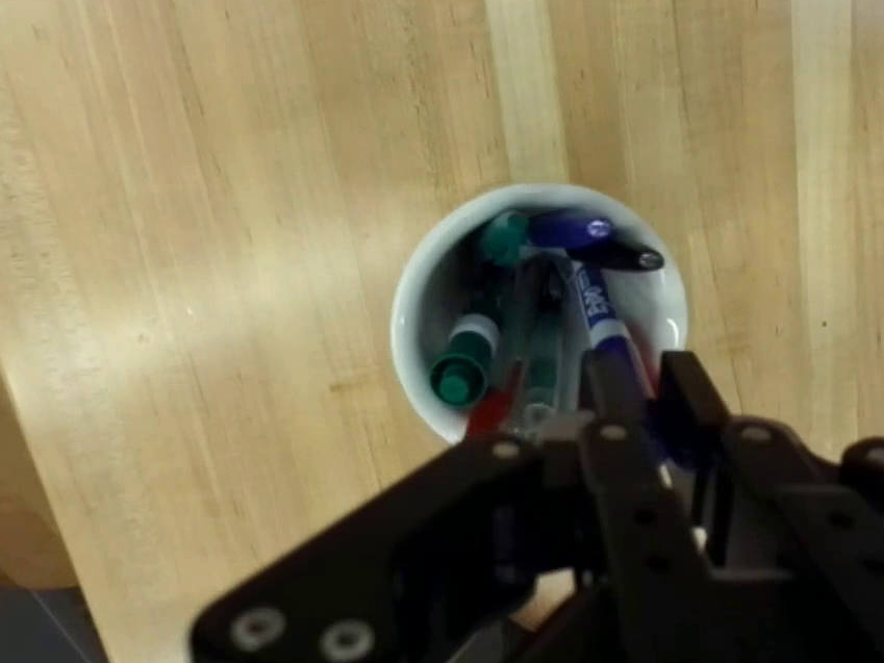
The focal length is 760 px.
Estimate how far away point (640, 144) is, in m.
0.351
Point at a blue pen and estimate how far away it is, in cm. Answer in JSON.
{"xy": [565, 230], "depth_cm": 22.0}
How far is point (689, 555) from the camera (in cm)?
9.2
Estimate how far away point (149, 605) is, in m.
0.419
